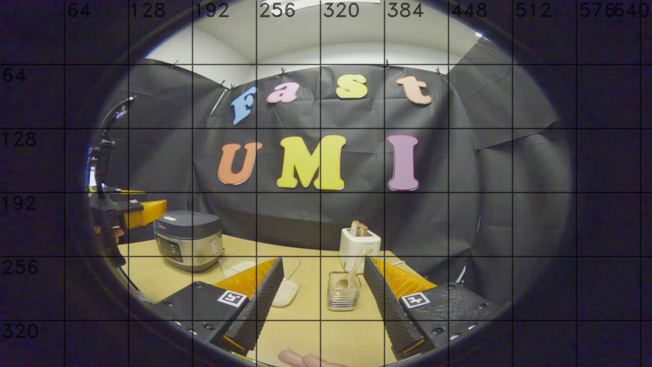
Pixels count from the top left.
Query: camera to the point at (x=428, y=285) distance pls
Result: around 79mm
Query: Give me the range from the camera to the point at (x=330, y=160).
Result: around 801mm
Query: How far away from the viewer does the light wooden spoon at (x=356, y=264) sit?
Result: around 387mm
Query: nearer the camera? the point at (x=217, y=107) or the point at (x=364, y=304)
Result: the point at (x=364, y=304)
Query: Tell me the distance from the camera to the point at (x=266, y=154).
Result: around 890mm
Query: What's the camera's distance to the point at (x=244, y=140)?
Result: around 935mm
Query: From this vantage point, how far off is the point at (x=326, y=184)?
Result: around 800mm
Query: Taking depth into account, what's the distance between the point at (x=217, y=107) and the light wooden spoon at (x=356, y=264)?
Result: around 1586mm
